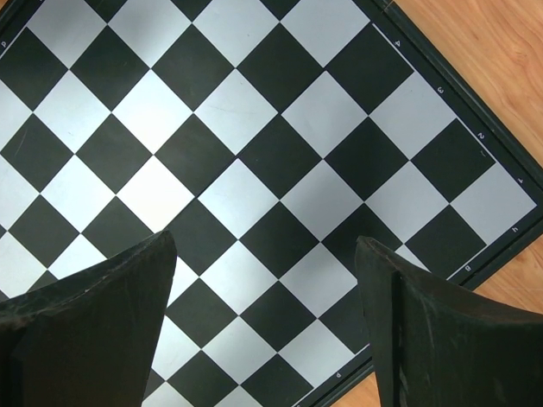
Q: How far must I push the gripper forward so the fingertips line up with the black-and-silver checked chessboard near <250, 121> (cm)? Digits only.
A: 9.1
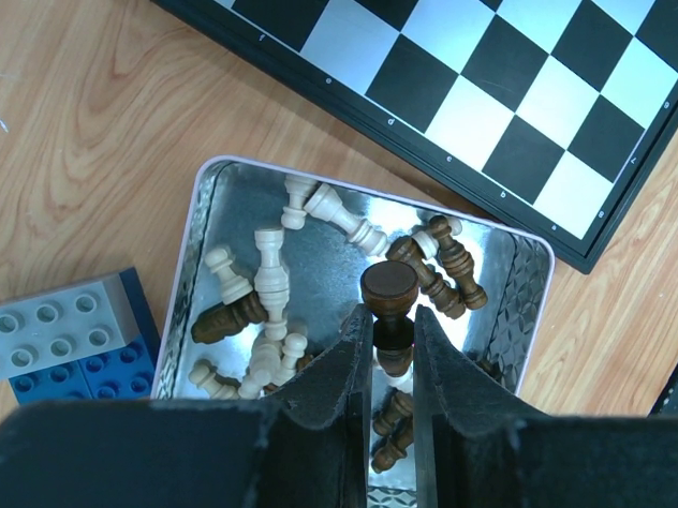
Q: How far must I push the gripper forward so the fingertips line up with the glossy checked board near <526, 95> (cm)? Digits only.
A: 14.0
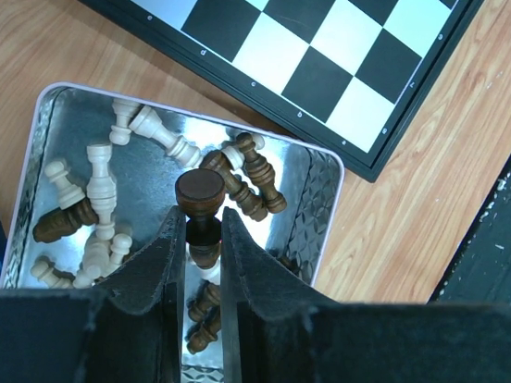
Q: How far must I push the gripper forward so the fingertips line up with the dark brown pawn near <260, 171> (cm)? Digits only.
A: 7.4
